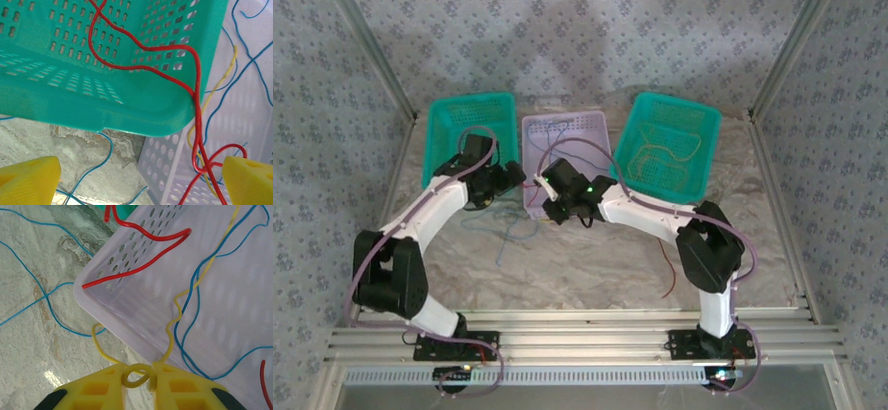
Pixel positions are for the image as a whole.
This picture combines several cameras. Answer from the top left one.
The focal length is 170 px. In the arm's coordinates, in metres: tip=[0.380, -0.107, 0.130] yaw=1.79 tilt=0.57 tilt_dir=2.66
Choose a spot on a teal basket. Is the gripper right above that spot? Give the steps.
Teal basket: at (85, 98)
Going straight down, the gripper lands at: (104, 130)
Error right in the picture ≈ -0.029 m
Error up in the picture ≈ 0.037 m
Picture right, in the arm's axes = (cos(yaw), sin(yaw)) = (cos(1.79), sin(1.79)) = (-0.217, 0.976)
Picture up, in the arm's axes = (-sin(yaw), cos(yaw)) = (-0.976, -0.217)
Move = error right · picture right + error up · picture up = -0.029 · (-0.217, 0.976) + 0.037 · (-0.976, -0.217) = (-0.030, -0.036) m
New position = tip + move = (0.380, -0.107) + (-0.030, -0.036) = (0.350, -0.143) m
Distance to move = √((-0.030)² + (-0.036)²) = 0.047 m
Lined up (within 0.02 m)? 0.047 ≥ 0.02, so no
